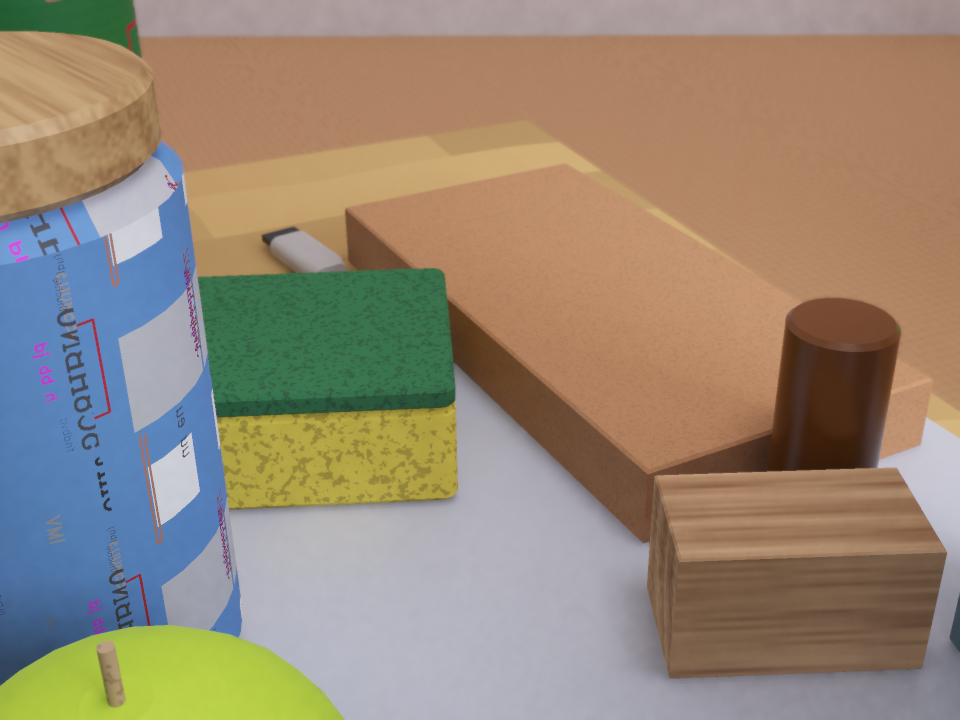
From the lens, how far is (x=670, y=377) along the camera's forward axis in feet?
1.125

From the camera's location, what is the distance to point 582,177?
477mm

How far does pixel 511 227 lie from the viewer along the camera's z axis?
435 millimetres

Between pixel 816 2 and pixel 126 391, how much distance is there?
3350mm

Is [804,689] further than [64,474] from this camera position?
Yes

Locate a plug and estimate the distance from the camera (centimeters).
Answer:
(302, 251), 46.1 centimeters

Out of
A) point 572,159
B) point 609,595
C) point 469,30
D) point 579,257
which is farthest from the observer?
point 469,30

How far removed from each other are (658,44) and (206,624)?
3175 mm

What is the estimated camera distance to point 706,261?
0.409 meters

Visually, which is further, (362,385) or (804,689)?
(362,385)

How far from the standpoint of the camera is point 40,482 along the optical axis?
0.712 ft

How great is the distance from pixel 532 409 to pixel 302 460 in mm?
69

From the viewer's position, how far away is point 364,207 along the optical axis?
1.485 ft

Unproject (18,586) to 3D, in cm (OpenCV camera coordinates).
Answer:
(-8.4, 4.1, 22.5)

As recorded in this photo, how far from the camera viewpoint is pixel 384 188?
0.538 meters

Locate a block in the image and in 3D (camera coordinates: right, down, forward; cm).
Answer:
(791, 572), at (6.5, 4.4, 25.9)

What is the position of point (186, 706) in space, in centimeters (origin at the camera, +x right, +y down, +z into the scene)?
(-4.2, 4.9, 17.7)

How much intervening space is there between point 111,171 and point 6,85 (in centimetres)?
2.6

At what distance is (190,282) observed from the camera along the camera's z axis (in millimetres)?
235
